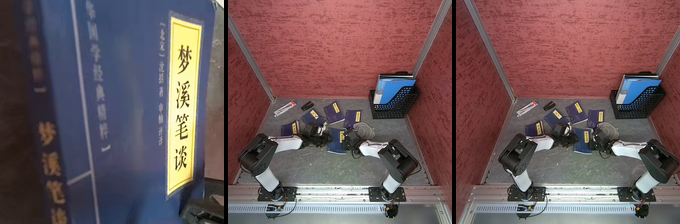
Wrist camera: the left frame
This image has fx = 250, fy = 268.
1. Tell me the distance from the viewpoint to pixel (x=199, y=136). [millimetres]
approximately 163 mm
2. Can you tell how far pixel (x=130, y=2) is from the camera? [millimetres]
approximately 103 mm
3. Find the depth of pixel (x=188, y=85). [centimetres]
approximately 15.1 cm
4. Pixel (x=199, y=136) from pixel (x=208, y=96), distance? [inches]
approximately 1.5 in
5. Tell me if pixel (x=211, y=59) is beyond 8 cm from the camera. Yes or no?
yes
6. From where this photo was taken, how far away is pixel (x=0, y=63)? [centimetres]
approximately 9.4 cm
